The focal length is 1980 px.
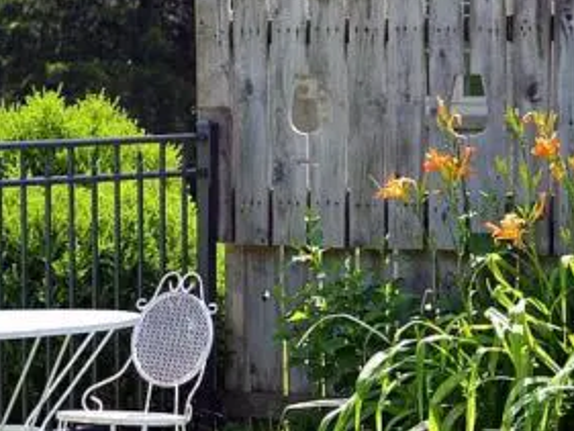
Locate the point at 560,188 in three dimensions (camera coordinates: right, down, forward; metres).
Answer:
(1.13, -0.11, 8.20)

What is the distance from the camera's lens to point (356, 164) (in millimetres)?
8636

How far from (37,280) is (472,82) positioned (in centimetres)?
527

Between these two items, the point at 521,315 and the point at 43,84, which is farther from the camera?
the point at 43,84

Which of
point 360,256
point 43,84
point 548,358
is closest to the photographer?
point 548,358

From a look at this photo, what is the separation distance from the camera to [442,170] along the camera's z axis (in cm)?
783

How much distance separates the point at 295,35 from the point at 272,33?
0.11 metres

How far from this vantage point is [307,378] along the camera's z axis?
8637 millimetres

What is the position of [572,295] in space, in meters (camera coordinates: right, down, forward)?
(1.11, 0.31, 7.72)

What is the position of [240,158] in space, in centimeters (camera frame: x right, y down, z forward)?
(-21, -26, 889)

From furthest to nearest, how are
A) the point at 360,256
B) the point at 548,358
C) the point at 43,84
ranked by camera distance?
the point at 43,84, the point at 360,256, the point at 548,358

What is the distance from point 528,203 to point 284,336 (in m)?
1.21

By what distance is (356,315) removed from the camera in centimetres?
823

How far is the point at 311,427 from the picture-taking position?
8.44 m

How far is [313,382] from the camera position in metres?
8.54

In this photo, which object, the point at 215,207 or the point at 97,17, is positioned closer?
the point at 215,207

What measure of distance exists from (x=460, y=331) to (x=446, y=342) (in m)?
0.07

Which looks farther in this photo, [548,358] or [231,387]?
[231,387]

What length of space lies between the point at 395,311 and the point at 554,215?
0.77m

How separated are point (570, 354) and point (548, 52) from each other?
1.45 metres

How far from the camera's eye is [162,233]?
8.87 meters

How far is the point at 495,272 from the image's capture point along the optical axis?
25.3 ft

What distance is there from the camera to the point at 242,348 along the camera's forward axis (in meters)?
8.90
